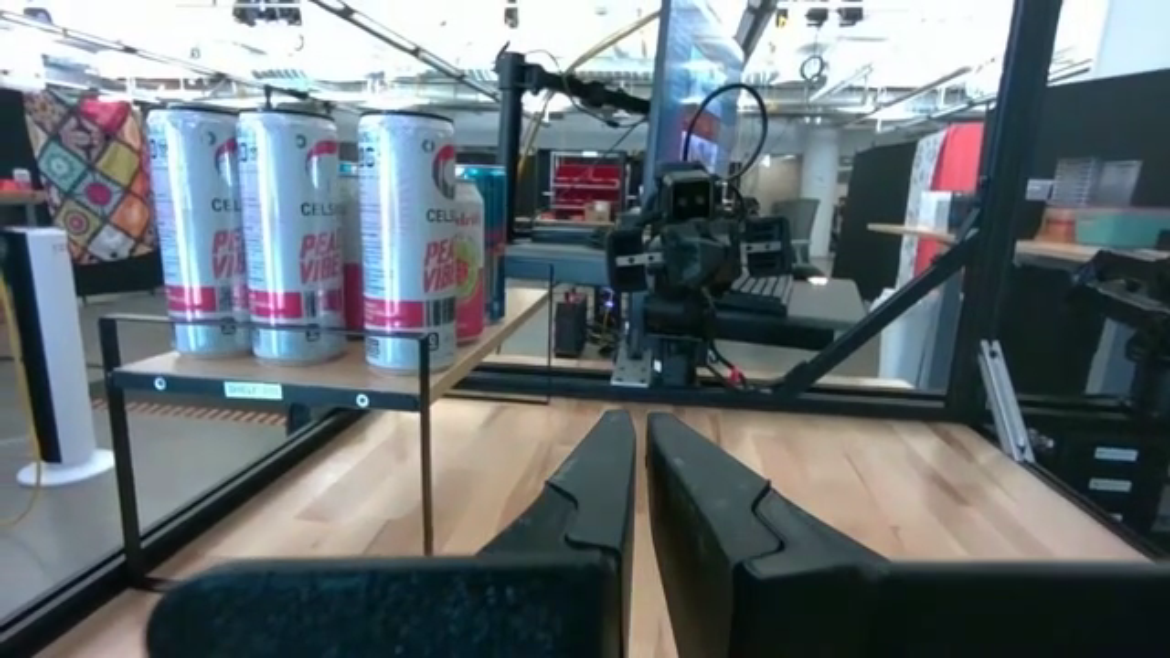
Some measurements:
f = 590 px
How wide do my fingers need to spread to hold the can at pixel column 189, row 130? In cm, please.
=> ~5cm
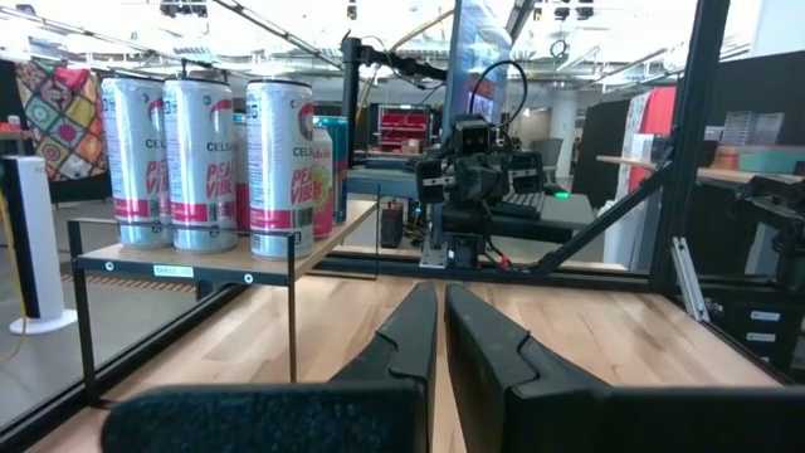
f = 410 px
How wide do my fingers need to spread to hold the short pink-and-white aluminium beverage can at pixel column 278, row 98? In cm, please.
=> ~5cm
